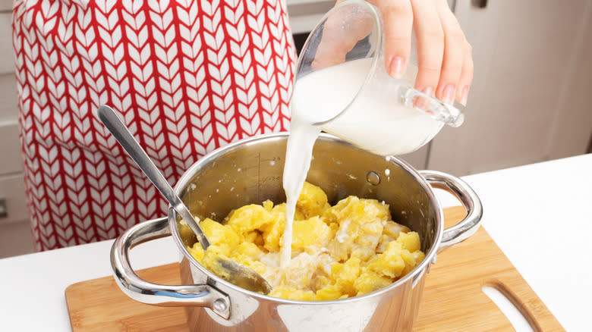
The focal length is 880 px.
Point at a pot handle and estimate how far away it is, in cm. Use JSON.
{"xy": [156, 289], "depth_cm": 60.8}
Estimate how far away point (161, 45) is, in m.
0.85
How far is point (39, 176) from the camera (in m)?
0.92
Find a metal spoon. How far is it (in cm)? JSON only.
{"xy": [176, 202], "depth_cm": 66.2}
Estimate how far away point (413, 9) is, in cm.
68.7
